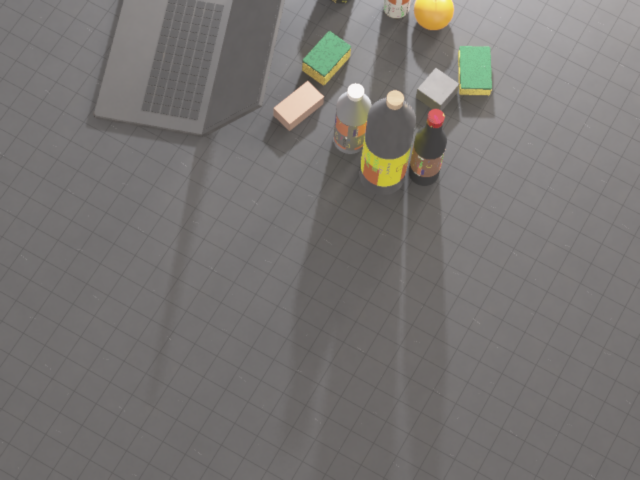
depth at point (596, 218):
3.2 metres
the laptop at (188, 63) range from camera:
3.3 metres
distance camera to the bottle at (428, 150):
3.0 metres
